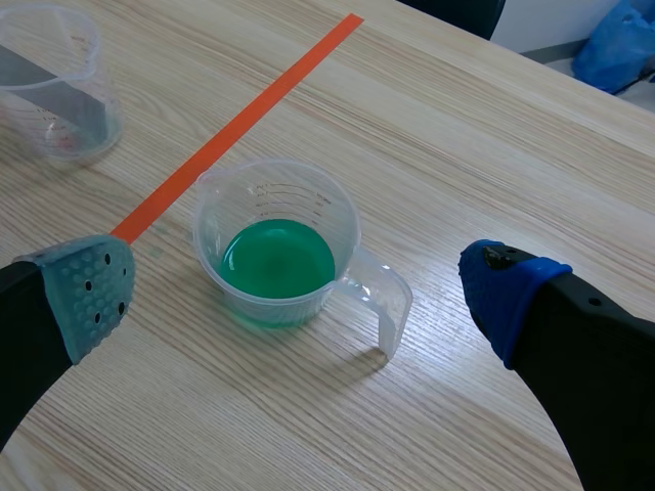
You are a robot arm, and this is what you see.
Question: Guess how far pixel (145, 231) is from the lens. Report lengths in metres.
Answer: Maybe 0.31 m.

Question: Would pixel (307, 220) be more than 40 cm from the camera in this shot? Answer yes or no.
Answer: no

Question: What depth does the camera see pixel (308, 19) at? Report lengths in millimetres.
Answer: Looks like 465 mm.

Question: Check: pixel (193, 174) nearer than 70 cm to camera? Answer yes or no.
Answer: yes

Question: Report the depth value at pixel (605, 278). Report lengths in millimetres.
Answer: Approximately 337 mm.

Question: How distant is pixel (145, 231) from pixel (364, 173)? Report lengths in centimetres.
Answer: Roughly 19 cm.

